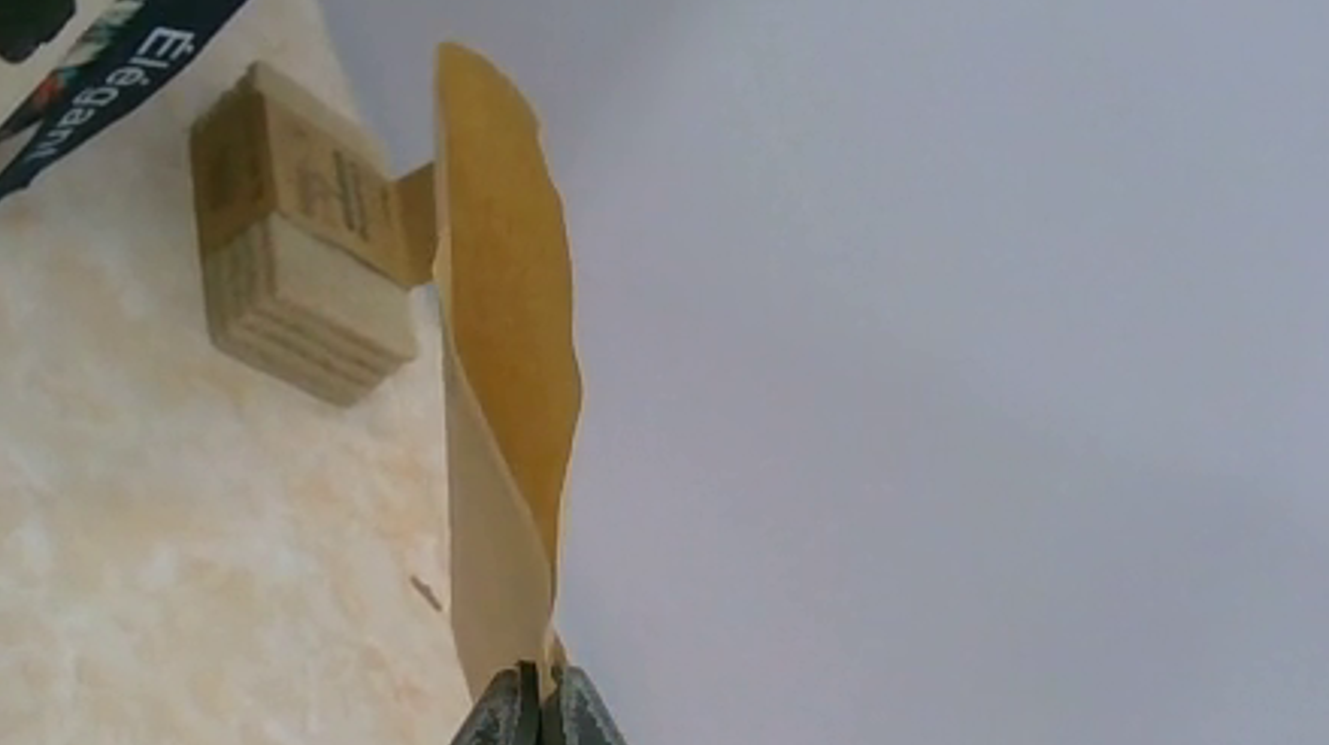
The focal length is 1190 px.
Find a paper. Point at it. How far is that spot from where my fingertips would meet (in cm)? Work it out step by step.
Where the fingertips would meet: pixel (541, 698), depth ≈ 14.9 cm
Paper: pixel (501, 271), depth ≈ 14.9 cm
Ahead = object depth - fingertip depth = 14.9 - 14.9 = 0.0 cm
Right of the fingertips ≈ -0.5 cm
Down from the fingertips ≈ -5.4 cm
Straight-line distance = √(ahead² + right² + down²) = √(0.0² + (-0.5)² + (-5.4)²) = 5.4 cm
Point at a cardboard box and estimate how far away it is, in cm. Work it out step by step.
Position in the image: (313, 240)
Edges: (193, 173), (410, 317)
Apparent size = √((410 - 193)² + (317 - 173)²) = 260 px
Physical size ≈ 12.8 cm
Depth = focal length × physical size / apparent size = 1190 × 12.8 / 260 = 58.6 cm
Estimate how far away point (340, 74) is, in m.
0.78
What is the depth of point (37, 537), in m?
0.43
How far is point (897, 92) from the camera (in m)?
0.63
